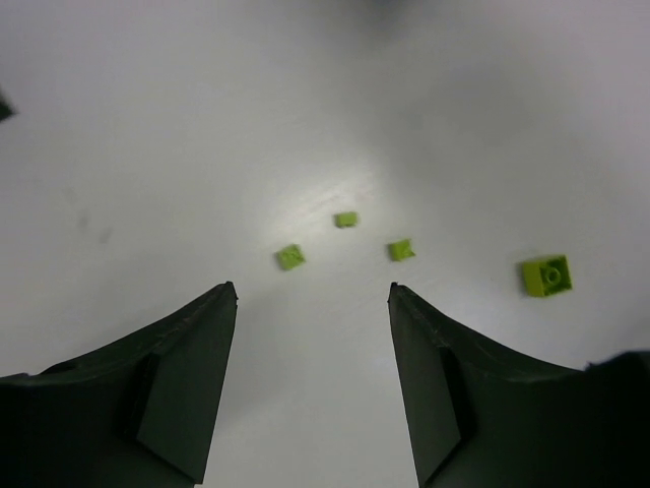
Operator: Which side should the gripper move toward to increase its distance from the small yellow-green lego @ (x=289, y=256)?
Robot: right
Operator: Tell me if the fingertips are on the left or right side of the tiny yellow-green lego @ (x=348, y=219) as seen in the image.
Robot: left
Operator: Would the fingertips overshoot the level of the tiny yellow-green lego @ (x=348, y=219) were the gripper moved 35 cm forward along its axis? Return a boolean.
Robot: True
